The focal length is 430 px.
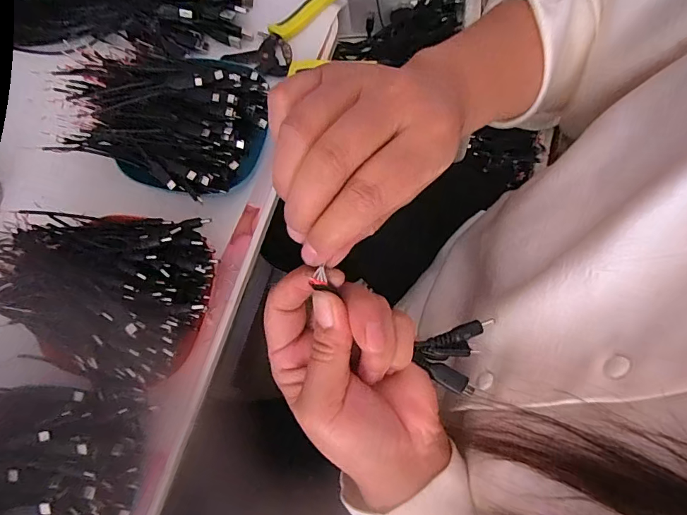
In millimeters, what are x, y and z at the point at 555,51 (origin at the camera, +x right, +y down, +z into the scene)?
(134, -131, 270)

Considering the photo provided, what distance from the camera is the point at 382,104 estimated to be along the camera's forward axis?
17.7 centimetres

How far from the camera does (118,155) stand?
38.3 centimetres

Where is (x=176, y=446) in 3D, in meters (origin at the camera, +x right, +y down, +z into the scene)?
(-0.140, 0.160, 0.359)

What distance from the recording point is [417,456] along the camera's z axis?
22.3 cm

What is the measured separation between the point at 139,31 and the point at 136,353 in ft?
1.086

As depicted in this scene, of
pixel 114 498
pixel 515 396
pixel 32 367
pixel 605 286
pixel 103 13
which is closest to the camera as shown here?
pixel 605 286

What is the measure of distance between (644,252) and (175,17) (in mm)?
464

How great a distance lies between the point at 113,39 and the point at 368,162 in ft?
1.337

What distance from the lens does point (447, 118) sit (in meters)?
0.180

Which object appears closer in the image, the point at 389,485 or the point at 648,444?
the point at 648,444

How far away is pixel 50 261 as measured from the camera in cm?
31.6

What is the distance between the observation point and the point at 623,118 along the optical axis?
0.227 meters

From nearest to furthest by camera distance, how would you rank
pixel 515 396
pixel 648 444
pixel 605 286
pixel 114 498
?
pixel 648 444
pixel 605 286
pixel 515 396
pixel 114 498

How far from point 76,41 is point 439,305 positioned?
0.452 meters

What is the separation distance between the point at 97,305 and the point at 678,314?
339 mm

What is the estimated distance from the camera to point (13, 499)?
0.279 metres

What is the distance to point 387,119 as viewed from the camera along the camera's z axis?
0.577 feet

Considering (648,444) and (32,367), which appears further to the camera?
(32,367)

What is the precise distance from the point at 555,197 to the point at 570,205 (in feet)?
0.038

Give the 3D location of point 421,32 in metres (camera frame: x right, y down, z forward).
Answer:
(0.131, -0.376, 0.710)

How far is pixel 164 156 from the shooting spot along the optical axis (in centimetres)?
35.5

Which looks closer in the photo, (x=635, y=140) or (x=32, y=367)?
(x=635, y=140)
